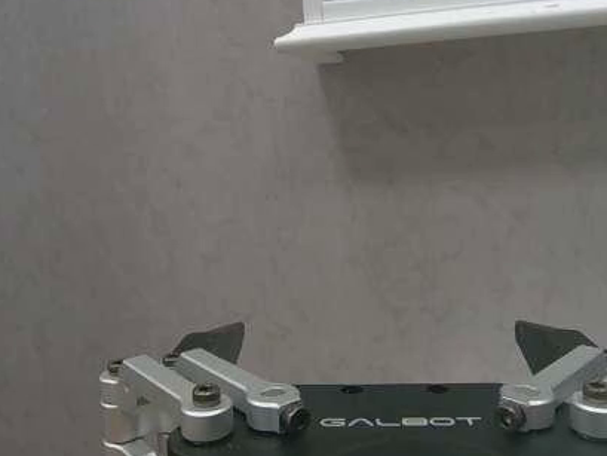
Prompt: Can you tell how far the spot at (x=11, y=403) is from the camera?
Response: The spot at (x=11, y=403) has a depth from the camera of 786mm.

Prompt: Please report the distance between the lens and the spot at (x=43, y=167).
Response: Seen from the camera, the spot at (x=43, y=167) lies at a depth of 708mm.

Prompt: What depth would a depth sensor at the camera report for the spot at (x=278, y=241)?
Response: In camera coordinates, the spot at (x=278, y=241) has a depth of 644mm.

Prompt: What is the distance between the camera and the spot at (x=79, y=79)?
Response: The spot at (x=79, y=79) sits 674mm from the camera.

Prompt: If I'm looking through this camera, how far away is the spot at (x=175, y=63)?
Response: The distance from the camera to the spot at (x=175, y=63) is 638mm.

